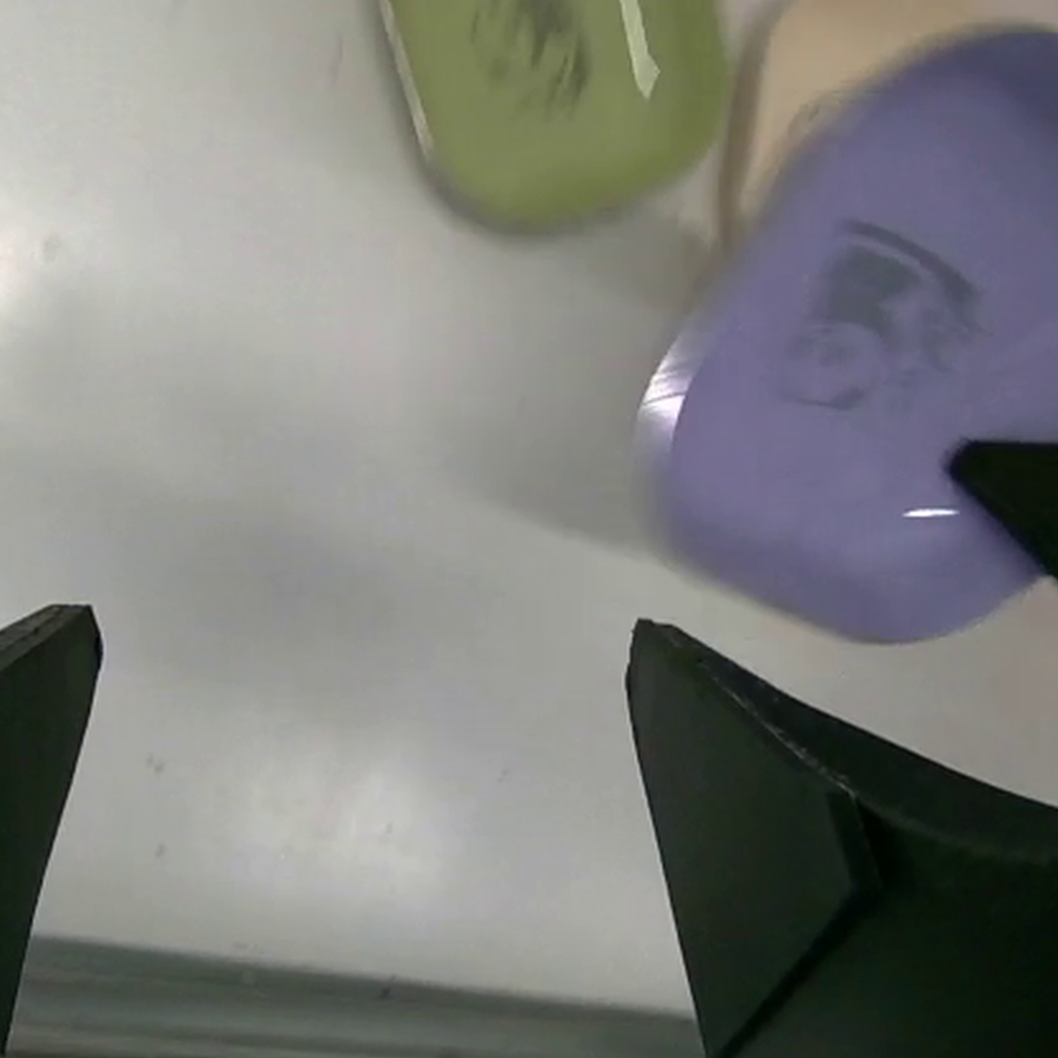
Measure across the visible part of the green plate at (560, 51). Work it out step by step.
Real size ≈ 13.8 cm
Edges: (401, 70), (726, 70)
Size in pixels = 726 − 401 = 325 px
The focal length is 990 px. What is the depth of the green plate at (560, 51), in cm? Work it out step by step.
Depth = focal length × real size / size in pixels = 990 × 13.8 / 325 = 42.0 cm
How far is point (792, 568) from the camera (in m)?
0.271
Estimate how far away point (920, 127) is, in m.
0.240
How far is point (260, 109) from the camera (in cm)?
38.5
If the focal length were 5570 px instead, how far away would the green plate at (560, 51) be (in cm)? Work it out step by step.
Depth = focal length × real size / size in pixels = 5570 × 13.8 / 325 = 236.5 cm
